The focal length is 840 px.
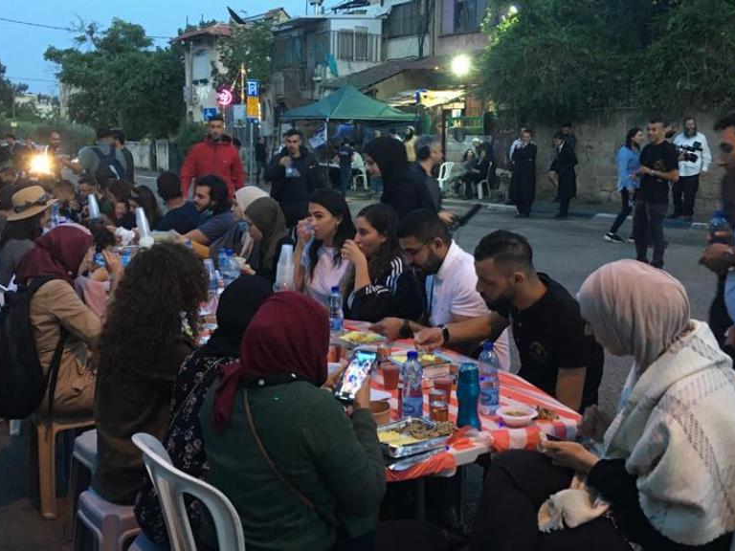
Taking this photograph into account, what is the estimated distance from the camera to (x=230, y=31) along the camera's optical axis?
4436 cm

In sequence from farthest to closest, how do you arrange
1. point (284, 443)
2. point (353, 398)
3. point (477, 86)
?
point (477, 86), point (353, 398), point (284, 443)

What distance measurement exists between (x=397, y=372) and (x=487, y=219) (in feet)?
48.5

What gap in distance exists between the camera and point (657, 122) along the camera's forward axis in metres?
11.5

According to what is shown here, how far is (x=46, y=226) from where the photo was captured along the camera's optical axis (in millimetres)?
7416

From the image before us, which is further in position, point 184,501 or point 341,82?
point 341,82

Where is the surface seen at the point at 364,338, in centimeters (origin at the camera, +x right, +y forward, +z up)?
(-2, 447, -33)

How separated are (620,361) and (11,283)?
4.60m

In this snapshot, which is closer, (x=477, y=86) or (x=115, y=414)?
(x=115, y=414)

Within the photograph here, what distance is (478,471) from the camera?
4830 millimetres

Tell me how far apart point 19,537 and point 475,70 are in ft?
74.2

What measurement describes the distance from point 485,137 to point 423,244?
18939mm

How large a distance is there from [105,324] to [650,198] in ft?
27.5

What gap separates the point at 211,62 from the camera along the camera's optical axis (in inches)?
1770

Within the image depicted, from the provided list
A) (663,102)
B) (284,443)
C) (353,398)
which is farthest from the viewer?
(663,102)

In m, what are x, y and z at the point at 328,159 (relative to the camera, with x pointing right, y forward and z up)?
(-1.07, 23.43, 3.23)

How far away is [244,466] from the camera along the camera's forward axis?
2.44 m

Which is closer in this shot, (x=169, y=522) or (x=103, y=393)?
(x=169, y=522)

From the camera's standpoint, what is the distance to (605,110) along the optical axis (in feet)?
66.1

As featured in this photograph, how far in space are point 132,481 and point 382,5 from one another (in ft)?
115

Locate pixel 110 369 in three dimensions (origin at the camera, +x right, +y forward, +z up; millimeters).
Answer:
(-1022, 3370, -375)

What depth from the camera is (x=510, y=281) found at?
3.76 meters

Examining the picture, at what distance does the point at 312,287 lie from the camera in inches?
225
